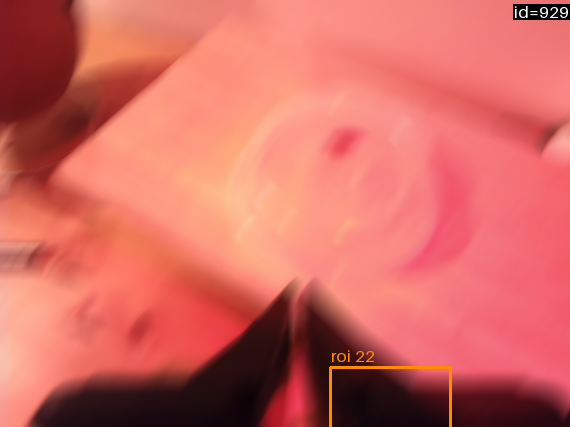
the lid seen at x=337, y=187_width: 0.187 m
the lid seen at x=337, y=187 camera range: 0.357 m
